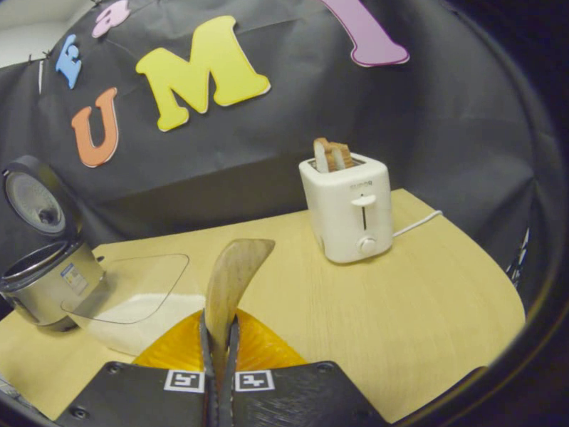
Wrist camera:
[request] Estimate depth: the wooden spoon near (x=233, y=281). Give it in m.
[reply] Roughly 0.106 m
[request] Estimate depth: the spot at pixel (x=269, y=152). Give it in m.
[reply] Roughly 0.538 m
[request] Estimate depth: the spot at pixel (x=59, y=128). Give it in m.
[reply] Roughly 0.486 m
